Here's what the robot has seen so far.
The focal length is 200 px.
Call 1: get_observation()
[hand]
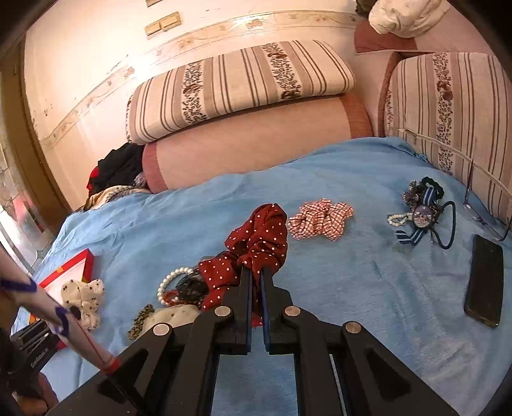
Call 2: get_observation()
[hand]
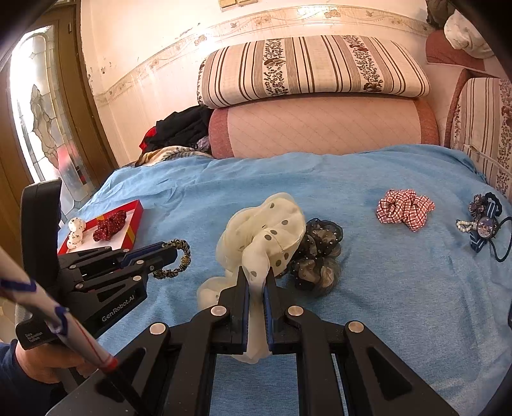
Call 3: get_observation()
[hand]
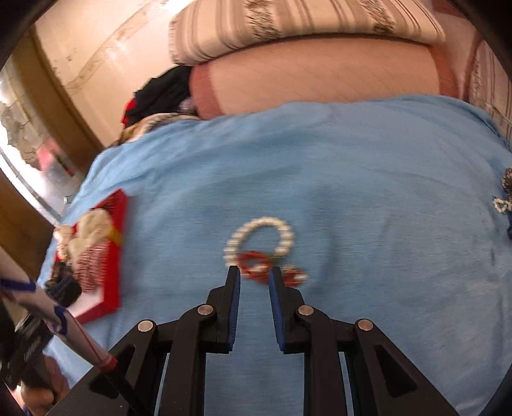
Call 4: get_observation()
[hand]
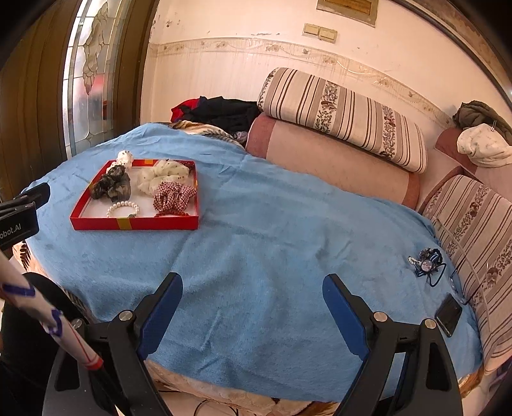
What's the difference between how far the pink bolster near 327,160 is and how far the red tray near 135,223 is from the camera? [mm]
400
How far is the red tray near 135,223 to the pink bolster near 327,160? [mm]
683
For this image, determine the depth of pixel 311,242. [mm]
395
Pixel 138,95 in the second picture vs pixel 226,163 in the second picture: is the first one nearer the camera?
Nope
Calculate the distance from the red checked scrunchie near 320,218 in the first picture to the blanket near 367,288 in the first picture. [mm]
119
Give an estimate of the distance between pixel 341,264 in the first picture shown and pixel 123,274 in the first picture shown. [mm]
385
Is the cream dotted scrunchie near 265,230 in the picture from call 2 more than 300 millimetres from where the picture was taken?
Nope
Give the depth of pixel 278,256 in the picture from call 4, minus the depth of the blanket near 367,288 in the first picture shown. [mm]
154
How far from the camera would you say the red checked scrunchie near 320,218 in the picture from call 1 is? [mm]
269
